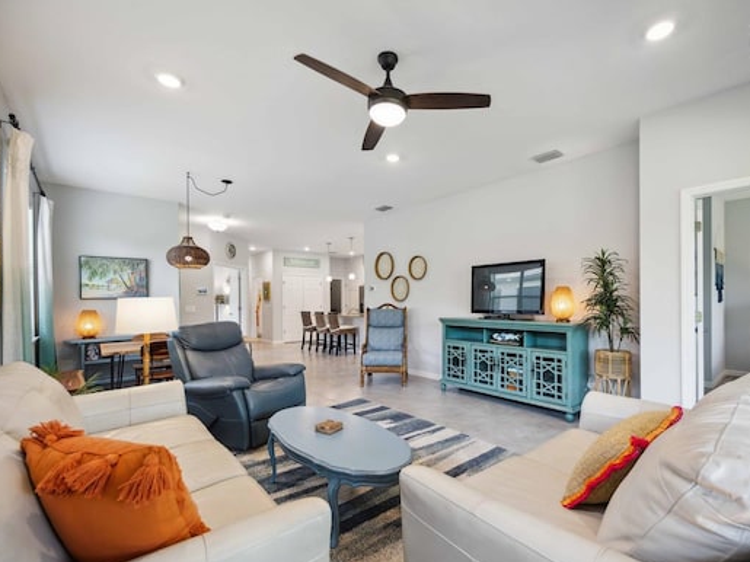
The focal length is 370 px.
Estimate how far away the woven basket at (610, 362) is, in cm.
342.8
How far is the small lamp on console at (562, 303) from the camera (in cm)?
390.8
